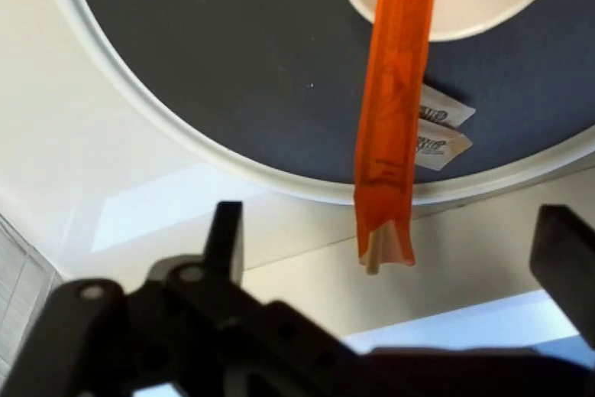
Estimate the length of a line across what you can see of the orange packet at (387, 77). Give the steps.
Actual size ≈ 2.2 cm
Endpoints: (366, 76), (422, 81)
Size in pixels = √((422 − 366)² + (81 − 76)²) = 56 px
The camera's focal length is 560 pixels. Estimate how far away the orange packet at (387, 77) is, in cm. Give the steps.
Depth = focal length × actual size / size in pixels = 560 × 2.2 / 56 = 22.0 cm
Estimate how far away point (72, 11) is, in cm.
34.5
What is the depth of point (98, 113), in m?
0.448
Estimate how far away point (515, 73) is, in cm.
39.3
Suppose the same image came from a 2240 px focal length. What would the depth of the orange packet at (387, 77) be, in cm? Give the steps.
Depth = focal length × actual size / size in pixels = 2240 × 2.2 / 56 = 88.0 cm
